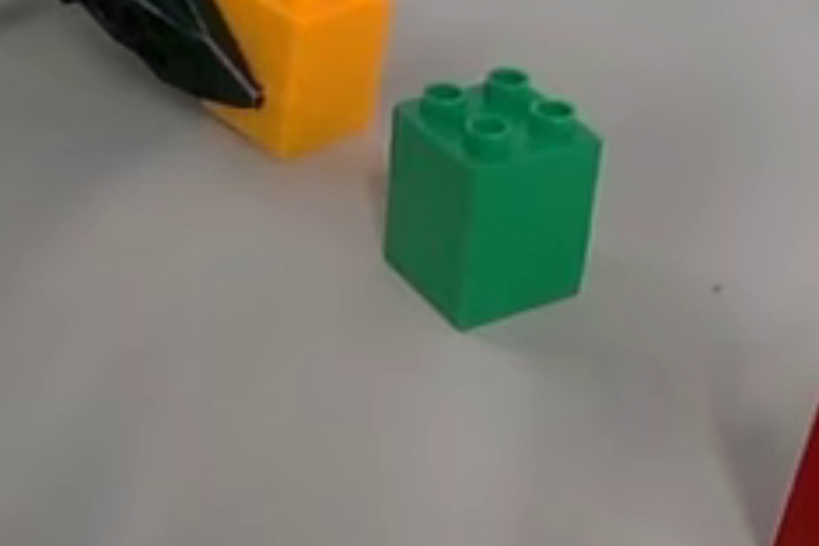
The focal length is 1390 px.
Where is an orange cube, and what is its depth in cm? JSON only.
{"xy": [302, 5], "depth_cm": 32.5}
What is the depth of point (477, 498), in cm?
25.6
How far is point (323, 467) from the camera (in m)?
0.263
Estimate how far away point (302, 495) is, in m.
0.257
